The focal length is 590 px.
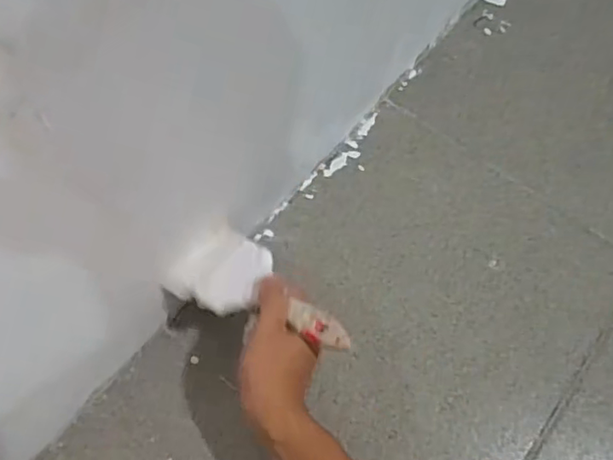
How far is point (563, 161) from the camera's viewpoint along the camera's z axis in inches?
27.98

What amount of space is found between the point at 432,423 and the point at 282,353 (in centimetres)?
19.8

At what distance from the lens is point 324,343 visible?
47.4cm

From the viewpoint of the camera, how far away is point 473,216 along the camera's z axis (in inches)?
26.64

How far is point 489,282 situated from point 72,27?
0.499 meters

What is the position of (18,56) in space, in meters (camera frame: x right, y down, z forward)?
(-0.135, -0.081, 0.272)

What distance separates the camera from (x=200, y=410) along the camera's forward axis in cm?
57.6

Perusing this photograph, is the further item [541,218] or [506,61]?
[506,61]

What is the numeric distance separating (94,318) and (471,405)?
1.214ft

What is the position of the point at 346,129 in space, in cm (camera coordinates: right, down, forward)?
(4.8, -12.1, 70.9)

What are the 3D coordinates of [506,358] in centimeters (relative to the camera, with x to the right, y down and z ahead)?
(20.6, 13.1, 60.5)

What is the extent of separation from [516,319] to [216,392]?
1.050ft

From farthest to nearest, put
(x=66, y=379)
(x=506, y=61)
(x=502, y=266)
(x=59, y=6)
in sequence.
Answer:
(x=506, y=61) → (x=502, y=266) → (x=66, y=379) → (x=59, y=6)

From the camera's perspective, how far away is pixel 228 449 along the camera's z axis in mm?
560

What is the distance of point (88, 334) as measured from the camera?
50.0 cm

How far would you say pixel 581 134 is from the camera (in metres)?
0.726

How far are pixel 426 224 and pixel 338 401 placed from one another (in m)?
0.224

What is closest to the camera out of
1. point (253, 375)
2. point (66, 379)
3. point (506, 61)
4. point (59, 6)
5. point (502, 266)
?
point (59, 6)

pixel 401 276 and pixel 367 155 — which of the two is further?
pixel 367 155

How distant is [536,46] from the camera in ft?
2.580

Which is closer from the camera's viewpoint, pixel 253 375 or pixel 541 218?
pixel 253 375

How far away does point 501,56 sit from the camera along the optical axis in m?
0.774

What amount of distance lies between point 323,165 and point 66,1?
44.2 cm
